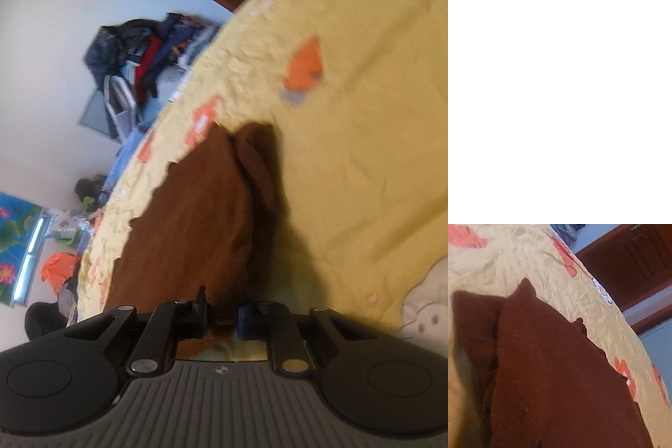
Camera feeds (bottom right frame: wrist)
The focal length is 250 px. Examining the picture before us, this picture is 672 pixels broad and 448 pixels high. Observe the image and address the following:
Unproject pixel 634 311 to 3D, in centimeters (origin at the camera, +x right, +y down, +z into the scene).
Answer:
(85.2, -30.1, 276.0)

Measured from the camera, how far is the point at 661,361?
1437 millimetres

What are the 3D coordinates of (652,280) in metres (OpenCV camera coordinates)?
(1.058, -0.652, 2.654)

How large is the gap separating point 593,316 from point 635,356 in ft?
0.800

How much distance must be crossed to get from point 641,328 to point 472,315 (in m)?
1.629

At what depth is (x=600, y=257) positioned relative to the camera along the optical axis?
247.1 cm

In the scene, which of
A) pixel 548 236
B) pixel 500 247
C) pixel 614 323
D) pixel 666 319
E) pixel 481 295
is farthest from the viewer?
pixel 666 319

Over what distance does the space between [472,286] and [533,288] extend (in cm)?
11.7

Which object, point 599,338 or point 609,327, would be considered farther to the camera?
point 609,327

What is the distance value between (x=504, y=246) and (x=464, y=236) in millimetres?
79

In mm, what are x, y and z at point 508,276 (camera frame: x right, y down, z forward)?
(-63, -77, 307)

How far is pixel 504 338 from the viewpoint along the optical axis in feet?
0.579

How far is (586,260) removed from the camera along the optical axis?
249.5 centimetres

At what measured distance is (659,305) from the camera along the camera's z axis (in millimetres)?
2565

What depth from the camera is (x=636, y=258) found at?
8.164 ft

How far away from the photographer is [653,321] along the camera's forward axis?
1647 mm

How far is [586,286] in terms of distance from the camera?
1.987 ft

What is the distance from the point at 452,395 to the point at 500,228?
29.9 cm

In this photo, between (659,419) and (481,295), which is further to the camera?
(659,419)

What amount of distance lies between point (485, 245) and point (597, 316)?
32.3cm

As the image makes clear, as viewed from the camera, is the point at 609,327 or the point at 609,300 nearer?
the point at 609,327

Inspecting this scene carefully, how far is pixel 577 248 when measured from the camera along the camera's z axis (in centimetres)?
245.4

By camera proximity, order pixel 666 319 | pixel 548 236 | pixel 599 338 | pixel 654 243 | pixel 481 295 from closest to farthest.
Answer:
pixel 481 295
pixel 599 338
pixel 548 236
pixel 666 319
pixel 654 243
